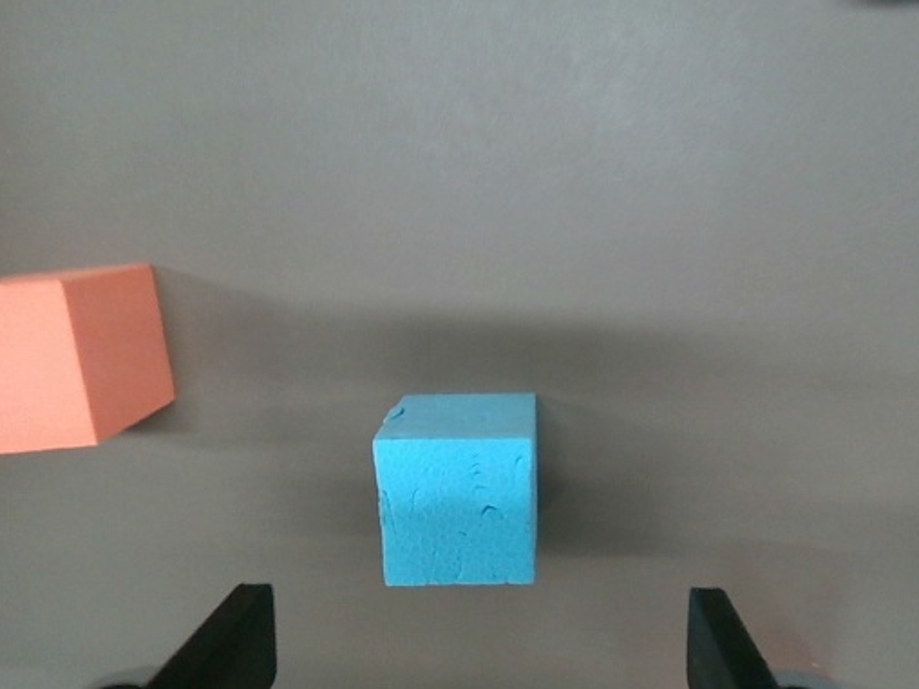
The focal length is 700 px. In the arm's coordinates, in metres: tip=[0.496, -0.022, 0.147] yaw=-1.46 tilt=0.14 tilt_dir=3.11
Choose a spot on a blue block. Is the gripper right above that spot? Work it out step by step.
Blue block: pixel (456, 458)
Going straight down, the gripper lands at: (504, 452)
Gap right in the image ≈ -0.017 m
Gap up in the image ≈ -0.001 m
Image right, in the arm's axes = (cos(yaw), sin(yaw)) = (cos(-1.46), sin(-1.46)) = (0.111, -0.994)
Image up, in the arm's axes = (-sin(yaw), cos(yaw)) = (0.994, 0.111)
Move = gap right * image right + gap up * image up = -0.017 * (0.111, -0.994) + (-0.001) * (0.994, 0.111) = (-0.003, 0.017) m
Target = tip + move = (0.496, -0.022) + (-0.003, 0.017) = (0.493, -0.005) m
Length of the move = sqrt((-0.003)^2 + 0.017^2) = 0.017 m
Lined up (within 0.02 m)? 0.017 < 0.02, so yes
